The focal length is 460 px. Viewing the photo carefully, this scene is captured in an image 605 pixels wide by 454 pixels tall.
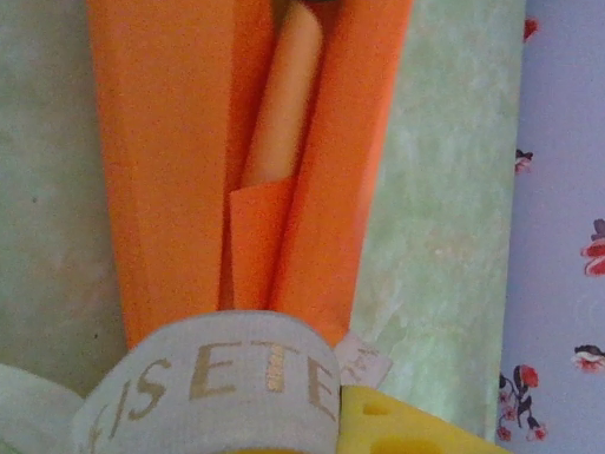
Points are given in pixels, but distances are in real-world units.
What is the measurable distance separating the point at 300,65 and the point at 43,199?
0.351 ft

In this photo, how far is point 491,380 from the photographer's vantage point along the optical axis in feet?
1.791

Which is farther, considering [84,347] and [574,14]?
[574,14]

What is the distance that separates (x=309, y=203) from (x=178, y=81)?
65mm

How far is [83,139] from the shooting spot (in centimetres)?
17.1

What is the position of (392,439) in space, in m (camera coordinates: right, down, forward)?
(0.014, 0.033, 0.069)

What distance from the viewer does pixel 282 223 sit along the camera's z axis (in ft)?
0.610

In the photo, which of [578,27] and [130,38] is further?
[578,27]

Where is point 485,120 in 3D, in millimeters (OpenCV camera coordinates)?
(189, -109, 468)

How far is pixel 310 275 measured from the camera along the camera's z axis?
18.1 centimetres

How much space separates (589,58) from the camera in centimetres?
54.6

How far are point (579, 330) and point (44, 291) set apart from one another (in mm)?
601

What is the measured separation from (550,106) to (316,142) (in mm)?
517

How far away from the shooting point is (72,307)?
17.1cm

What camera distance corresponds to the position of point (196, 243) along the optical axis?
6.08 inches

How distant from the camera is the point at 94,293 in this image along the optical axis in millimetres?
177

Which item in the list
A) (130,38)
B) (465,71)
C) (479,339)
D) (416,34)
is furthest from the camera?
(479,339)

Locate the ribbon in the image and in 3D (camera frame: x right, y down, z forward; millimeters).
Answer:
(208,396), at (-13, 23, 62)
